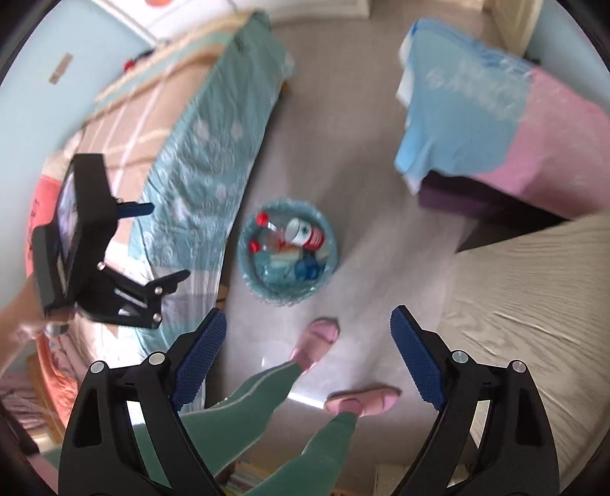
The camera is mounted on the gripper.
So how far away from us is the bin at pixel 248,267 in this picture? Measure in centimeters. 59
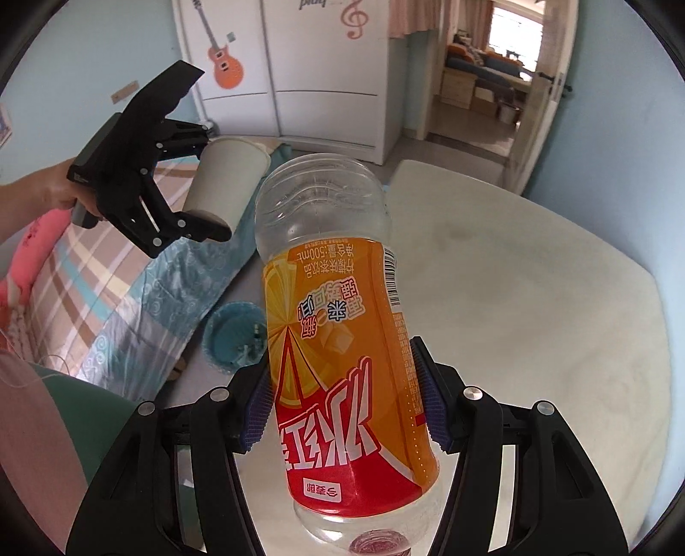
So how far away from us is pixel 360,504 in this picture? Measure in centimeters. 6
